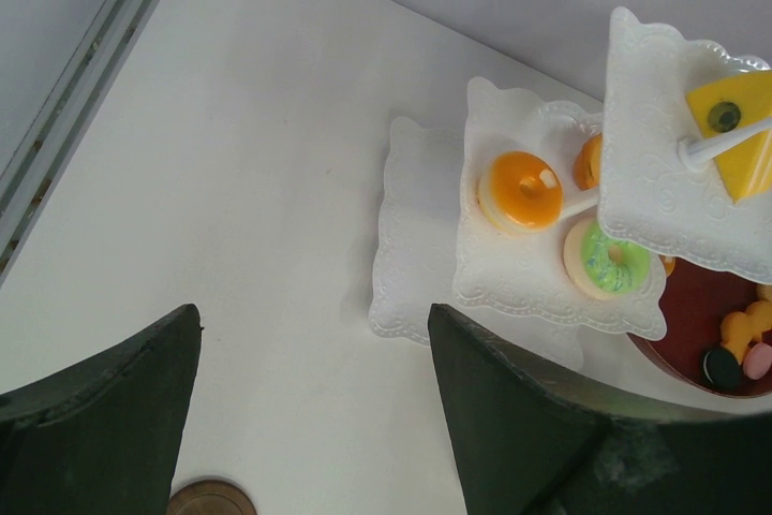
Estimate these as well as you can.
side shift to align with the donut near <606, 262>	22.9 cm to the right
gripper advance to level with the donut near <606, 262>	14.6 cm
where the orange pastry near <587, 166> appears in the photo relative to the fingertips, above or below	above
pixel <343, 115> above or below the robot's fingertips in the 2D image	above
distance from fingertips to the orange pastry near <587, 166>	33.1 cm
